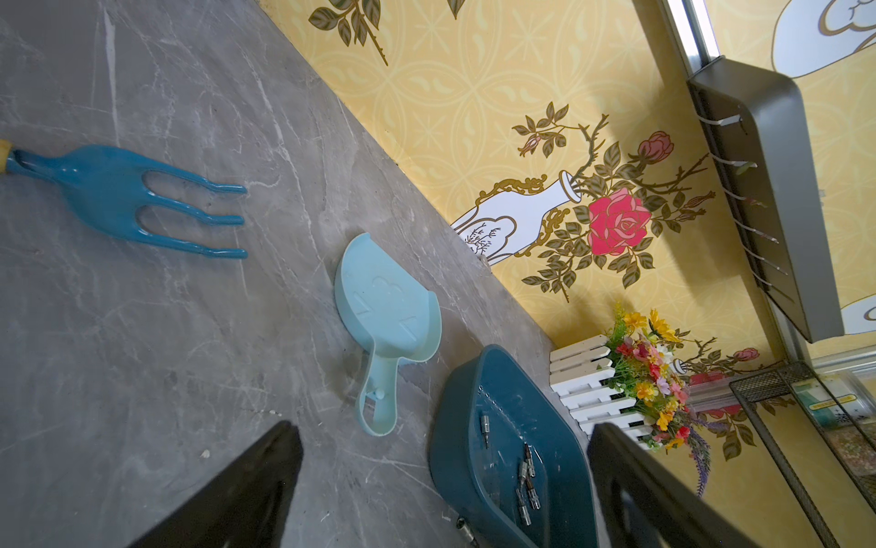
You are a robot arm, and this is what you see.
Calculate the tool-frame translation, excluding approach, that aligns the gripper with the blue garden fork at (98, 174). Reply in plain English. Aligning the claw with the blue garden fork at (98, 174) in the tool frame takes 219 mm to the left and 49 mm up.
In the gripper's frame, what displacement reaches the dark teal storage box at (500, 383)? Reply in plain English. The gripper should go 80 mm to the right, 227 mm down and 236 mm forward.
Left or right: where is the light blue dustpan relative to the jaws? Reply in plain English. For the light blue dustpan, it's left.
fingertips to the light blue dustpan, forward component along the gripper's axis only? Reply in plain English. 230 mm or so.
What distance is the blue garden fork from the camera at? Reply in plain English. That's 195 mm.
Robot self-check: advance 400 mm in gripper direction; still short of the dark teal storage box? No.
